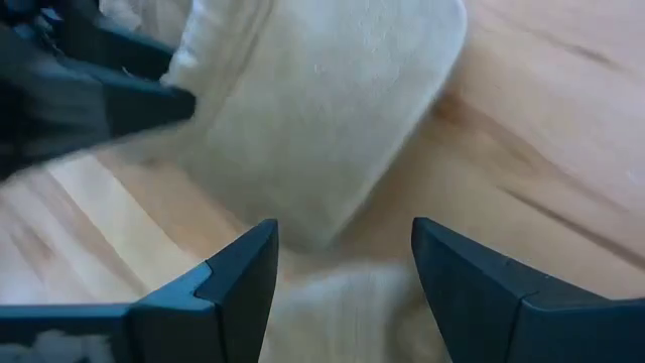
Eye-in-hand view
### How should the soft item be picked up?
Pinch it gently by an edge

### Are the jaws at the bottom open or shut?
Open

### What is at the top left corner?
It is a dark, angular tool that looks like another gripper's finger.

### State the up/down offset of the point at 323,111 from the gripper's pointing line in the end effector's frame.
up by 3.2cm

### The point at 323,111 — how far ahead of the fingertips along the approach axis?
6.6cm

